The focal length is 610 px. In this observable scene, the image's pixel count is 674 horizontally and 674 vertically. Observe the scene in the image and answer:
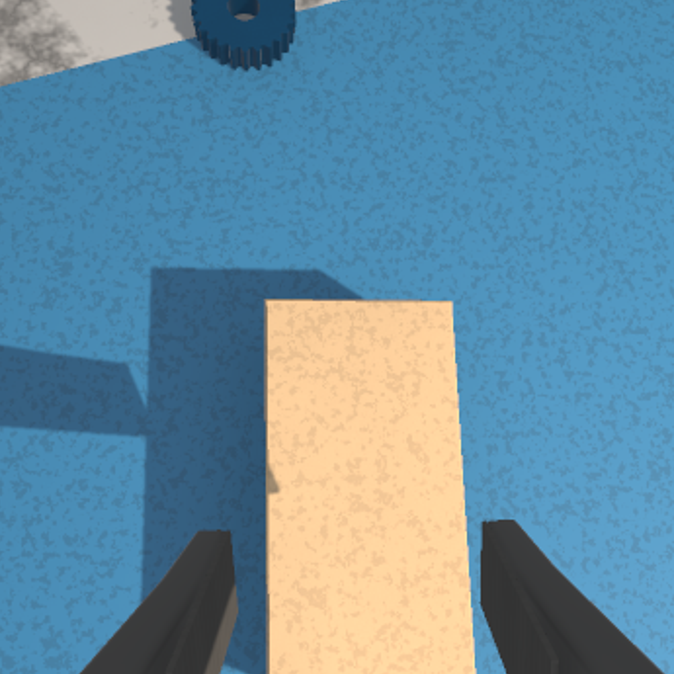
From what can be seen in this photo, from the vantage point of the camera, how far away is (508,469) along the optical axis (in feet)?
0.709

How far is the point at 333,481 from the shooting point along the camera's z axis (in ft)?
0.560

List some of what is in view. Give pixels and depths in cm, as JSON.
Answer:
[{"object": "box", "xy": [364, 510], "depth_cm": 16.9}]

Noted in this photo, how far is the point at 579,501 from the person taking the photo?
0.215 metres

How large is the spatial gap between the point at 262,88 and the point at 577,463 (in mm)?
188

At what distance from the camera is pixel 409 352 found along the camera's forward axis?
0.184m

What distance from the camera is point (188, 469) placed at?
206mm

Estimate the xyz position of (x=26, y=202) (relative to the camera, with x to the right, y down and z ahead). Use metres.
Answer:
(-0.112, -0.048, 0.229)

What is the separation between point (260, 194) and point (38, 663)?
0.585 feet

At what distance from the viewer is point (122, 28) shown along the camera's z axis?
0.254 metres

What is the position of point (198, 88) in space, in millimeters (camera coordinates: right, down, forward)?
(-53, -95, 249)

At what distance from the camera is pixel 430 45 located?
10.45 inches

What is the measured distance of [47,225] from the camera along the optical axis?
227 millimetres
